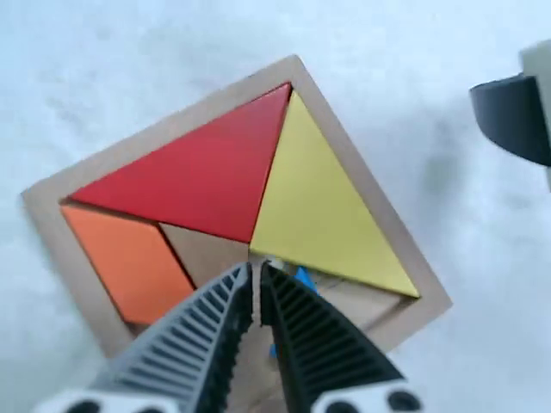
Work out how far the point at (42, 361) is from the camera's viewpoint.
13.9 cm

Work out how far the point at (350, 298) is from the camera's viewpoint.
15.5 cm

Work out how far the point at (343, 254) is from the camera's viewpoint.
15.1 cm

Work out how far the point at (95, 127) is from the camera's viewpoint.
15.7 cm

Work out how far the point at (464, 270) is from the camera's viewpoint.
16.4 cm

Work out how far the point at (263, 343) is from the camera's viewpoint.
14.9 cm

